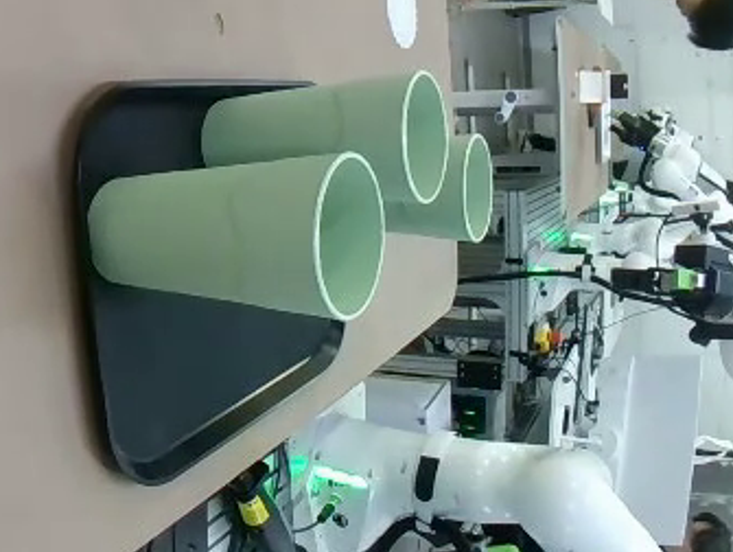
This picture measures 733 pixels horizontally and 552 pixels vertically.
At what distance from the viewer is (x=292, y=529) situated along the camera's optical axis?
97.7 centimetres

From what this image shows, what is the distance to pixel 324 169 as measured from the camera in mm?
385

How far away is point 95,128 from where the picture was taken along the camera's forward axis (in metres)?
0.44

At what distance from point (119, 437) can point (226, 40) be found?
299 mm

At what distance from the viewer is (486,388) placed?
2775 mm

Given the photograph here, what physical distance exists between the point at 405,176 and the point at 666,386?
2.32m

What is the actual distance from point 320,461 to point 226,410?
0.47 m

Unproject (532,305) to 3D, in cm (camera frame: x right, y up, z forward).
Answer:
(54.8, -9.5, 257.6)

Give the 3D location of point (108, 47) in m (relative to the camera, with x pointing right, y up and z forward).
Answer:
(-0.155, 0.140, 0.453)

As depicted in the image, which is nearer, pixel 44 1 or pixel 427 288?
pixel 44 1

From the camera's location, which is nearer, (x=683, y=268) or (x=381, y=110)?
(x=381, y=110)

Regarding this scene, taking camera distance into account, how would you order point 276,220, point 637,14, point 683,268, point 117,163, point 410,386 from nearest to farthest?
point 276,220, point 117,163, point 683,268, point 410,386, point 637,14

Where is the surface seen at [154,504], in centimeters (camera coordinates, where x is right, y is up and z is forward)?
(-14.4, -15.8, 51.8)

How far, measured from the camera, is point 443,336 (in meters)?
2.78

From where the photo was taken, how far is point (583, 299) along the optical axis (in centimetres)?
295.2

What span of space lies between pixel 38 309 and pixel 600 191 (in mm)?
2701

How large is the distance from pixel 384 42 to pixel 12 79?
53.2 centimetres

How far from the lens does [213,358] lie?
1.869 feet

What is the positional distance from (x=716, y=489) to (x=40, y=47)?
5.91 metres

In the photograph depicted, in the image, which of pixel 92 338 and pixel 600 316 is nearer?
pixel 92 338

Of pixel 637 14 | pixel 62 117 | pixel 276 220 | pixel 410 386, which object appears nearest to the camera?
pixel 276 220

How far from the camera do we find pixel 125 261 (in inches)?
17.19

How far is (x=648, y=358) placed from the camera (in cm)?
260.9
